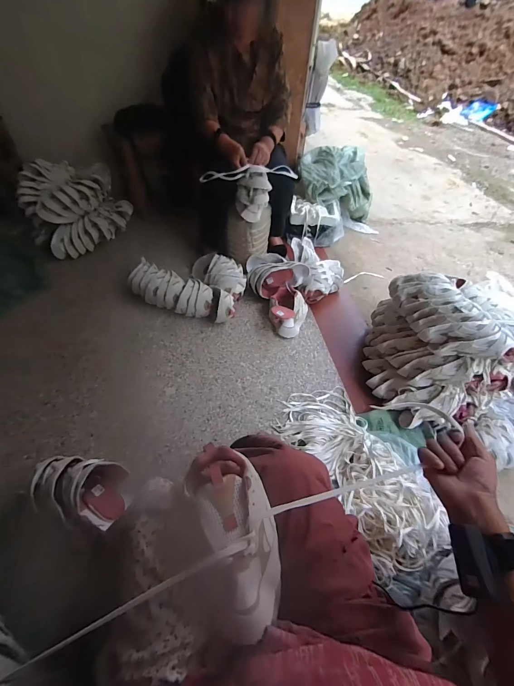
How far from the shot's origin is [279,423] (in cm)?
102.0

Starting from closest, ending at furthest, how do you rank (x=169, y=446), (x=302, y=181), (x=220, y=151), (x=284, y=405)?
(x=169, y=446)
(x=284, y=405)
(x=220, y=151)
(x=302, y=181)

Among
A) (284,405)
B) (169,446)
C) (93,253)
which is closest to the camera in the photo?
(169,446)

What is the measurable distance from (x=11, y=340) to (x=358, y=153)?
7.335 ft

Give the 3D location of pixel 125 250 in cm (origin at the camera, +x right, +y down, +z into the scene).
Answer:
(-68.6, -48.5, 157.7)

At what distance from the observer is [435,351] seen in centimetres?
92.8

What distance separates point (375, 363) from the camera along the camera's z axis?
1.13 metres

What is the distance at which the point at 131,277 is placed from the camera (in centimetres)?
127.9

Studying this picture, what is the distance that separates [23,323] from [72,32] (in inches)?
60.37

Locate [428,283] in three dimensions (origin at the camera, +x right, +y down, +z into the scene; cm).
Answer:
(55.5, -19.2, 97.9)

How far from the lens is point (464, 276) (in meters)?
1.82

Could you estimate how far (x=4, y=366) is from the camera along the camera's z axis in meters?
1.13

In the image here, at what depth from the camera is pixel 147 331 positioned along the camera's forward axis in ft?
4.09

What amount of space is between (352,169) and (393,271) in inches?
26.30

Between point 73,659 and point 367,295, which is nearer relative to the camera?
point 73,659

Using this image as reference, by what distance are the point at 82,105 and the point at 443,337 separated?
219.2 cm

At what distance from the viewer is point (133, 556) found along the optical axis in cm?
41.3

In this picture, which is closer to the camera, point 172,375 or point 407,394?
point 407,394

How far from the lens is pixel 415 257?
1811 mm

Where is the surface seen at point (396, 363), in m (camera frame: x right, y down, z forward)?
(0.484, 0.070, 1.048)

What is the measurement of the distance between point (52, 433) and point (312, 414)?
0.86 metres

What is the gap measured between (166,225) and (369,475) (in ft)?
4.98

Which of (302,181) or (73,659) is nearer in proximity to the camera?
(73,659)
